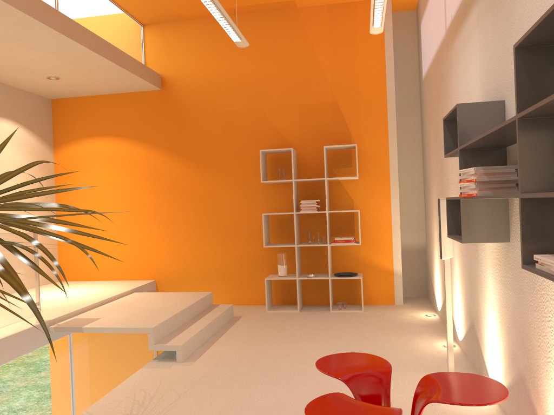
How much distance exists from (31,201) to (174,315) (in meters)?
3.06

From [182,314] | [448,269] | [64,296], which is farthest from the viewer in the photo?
[64,296]

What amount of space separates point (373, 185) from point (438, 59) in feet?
5.89

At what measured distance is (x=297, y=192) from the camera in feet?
20.2

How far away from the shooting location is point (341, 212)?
20.1 feet

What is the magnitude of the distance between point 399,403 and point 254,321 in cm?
259

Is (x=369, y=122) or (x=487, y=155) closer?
(x=487, y=155)

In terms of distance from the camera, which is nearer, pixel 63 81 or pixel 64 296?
pixel 64 296

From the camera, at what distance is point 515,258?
2.58m

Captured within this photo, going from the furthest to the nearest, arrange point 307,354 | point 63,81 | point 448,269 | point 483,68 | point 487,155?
point 63,81, point 307,354, point 448,269, point 483,68, point 487,155

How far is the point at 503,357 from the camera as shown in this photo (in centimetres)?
287

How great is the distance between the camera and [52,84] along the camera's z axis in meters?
6.03

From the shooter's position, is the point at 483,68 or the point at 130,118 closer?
the point at 483,68

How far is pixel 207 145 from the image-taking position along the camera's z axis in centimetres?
643

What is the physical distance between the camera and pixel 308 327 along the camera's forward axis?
509 centimetres

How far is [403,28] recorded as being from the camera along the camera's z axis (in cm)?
645

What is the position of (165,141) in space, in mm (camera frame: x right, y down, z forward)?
(-1521, -895, 6532)

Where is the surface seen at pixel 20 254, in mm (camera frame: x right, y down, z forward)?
(-1002, 183, 1876)

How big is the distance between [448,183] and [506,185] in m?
2.19

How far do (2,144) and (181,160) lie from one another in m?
4.32

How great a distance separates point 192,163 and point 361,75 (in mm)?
2489

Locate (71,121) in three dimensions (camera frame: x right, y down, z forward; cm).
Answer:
(-291, -122, 677)

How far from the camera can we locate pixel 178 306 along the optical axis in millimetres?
5011
